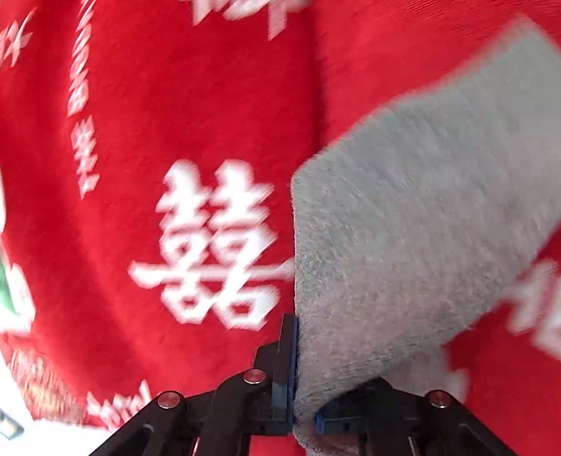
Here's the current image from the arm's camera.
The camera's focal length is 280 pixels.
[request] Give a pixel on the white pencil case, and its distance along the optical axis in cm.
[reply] No white pencil case in view, so I can't say.
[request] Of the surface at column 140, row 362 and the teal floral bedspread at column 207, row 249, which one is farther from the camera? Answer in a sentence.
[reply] No teal floral bedspread in view, so I can't say.
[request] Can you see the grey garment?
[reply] Yes.
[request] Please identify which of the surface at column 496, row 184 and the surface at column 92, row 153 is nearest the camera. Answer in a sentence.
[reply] That would be the surface at column 496, row 184.
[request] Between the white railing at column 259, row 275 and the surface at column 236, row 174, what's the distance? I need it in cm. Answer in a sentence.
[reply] I don't see the white railing anywhere in the frame.
